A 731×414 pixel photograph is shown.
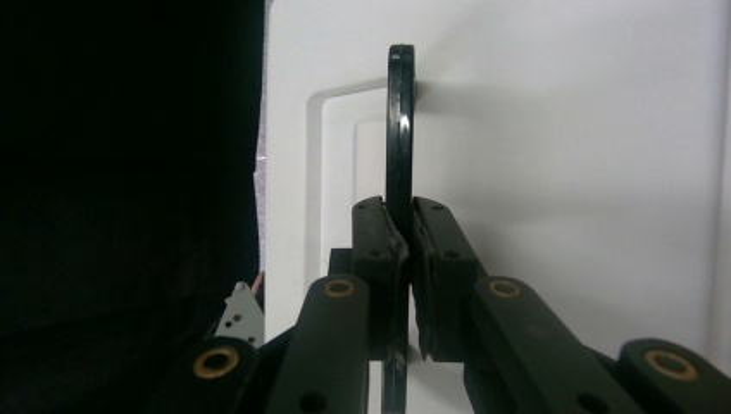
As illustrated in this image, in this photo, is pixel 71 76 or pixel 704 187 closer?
pixel 704 187

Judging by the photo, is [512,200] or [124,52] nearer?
[512,200]

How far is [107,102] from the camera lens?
853 millimetres

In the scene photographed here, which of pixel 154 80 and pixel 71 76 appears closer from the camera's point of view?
pixel 71 76

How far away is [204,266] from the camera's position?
109.2 cm

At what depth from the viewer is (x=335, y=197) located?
0.24m

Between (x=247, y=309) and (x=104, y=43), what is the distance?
856 millimetres

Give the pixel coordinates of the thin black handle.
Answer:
(399, 121)

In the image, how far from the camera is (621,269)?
0.669 feet

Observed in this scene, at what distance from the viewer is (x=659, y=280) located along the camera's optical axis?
195 mm

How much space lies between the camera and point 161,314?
100.8 centimetres

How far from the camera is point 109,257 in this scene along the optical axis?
2.938ft

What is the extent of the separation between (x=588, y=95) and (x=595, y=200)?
0.06m

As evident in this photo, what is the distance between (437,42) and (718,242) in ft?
0.63

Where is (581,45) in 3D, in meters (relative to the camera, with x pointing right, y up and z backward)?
(0.122, 0.091, -0.210)

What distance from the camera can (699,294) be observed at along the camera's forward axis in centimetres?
18.8

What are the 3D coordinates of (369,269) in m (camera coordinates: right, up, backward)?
(0.001, -0.013, -0.078)

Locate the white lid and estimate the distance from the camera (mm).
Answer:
[559,173], 221 mm

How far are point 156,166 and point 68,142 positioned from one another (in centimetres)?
18.9
